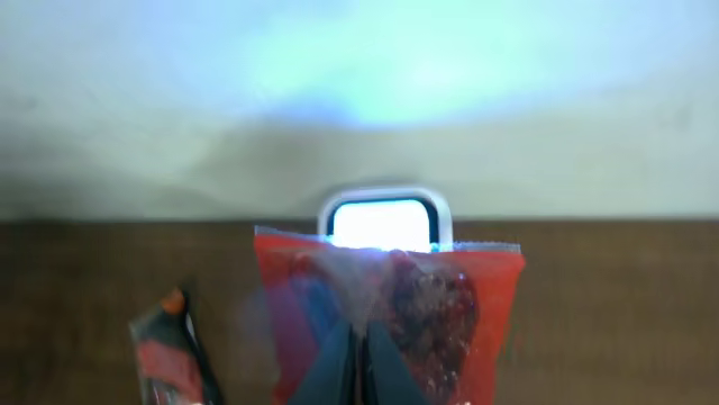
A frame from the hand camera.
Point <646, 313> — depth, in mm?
roughly 240 mm
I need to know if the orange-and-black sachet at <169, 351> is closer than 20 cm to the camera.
no
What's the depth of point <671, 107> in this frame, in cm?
roughly 20.3 cm
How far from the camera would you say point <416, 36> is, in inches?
roughly 7.7 in
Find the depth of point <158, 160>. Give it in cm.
roughly 33.1 cm
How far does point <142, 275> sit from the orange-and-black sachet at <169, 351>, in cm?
roughly 11.7 cm
